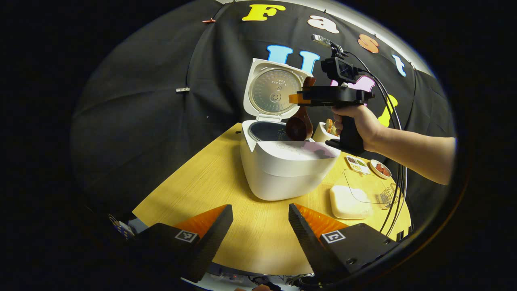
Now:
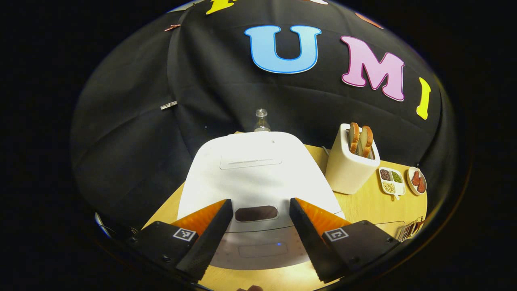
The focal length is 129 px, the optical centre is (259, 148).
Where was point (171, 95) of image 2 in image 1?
[185, 82]
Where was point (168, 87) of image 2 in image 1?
[187, 74]
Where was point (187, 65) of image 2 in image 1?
[210, 61]
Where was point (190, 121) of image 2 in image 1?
[196, 108]
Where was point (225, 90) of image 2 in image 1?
[238, 88]
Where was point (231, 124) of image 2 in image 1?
[232, 117]
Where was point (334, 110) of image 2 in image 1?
[313, 114]
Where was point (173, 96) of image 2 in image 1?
[186, 84]
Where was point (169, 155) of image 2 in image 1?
[168, 136]
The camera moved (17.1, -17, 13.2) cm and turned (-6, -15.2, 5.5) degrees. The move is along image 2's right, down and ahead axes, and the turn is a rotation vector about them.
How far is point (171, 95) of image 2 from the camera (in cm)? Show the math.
Same point in image 1: (185, 82)
Lens distortion: too large to triangulate
Depth by eye ≈ 57.2 cm
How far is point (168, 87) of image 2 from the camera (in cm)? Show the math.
Same point in image 1: (187, 74)
Lens distortion: too large to triangulate
Depth by eye ≈ 53.3 cm
